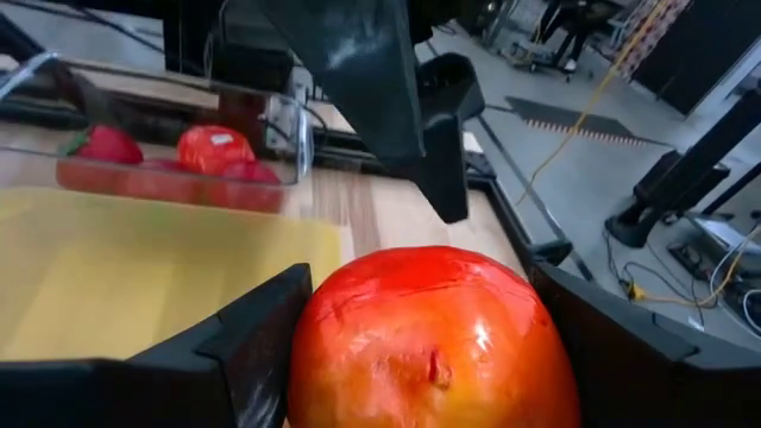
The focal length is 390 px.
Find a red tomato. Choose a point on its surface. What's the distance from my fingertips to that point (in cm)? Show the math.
Where the fingertips would meet: pixel (421, 282), depth ≈ 10.9 cm
Red tomato: pixel (429, 350), depth ≈ 7.5 cm
Forward = object depth − fingertip depth = 7.5 − 10.9 = -3.4 cm
Right of the fingertips ≈ -0.2 cm
Down from the fingertips ≈ 0.7 cm
Distance = √(forward² + right² + down²) = √((-3.4)² + (-0.2)² + 0.7²) = 3.5 cm
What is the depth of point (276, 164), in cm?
49.7
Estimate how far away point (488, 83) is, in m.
3.976
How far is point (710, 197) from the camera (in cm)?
313.5
